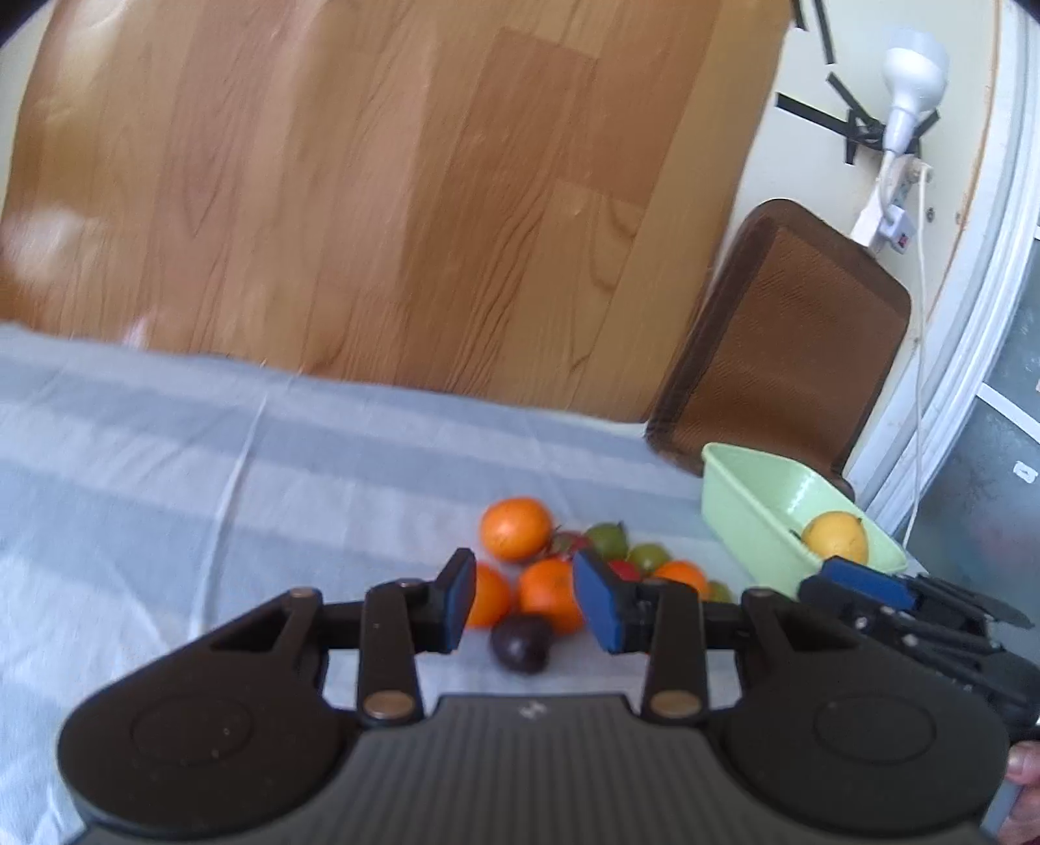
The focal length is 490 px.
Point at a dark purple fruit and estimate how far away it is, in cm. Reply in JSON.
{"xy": [521, 641], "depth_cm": 19.0}
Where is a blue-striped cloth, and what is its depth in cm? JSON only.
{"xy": [168, 491], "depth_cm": 20.4}
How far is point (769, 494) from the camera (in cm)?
43.6
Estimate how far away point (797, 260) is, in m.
0.430
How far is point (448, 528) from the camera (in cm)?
26.9
